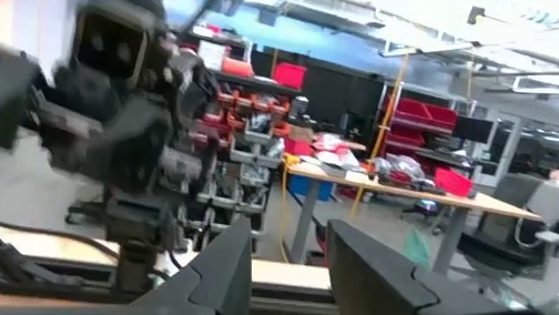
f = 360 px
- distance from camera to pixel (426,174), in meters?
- About 2.85 m
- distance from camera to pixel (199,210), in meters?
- About 2.09 m
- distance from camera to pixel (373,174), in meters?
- About 2.38 m
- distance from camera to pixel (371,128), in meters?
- About 4.77 m
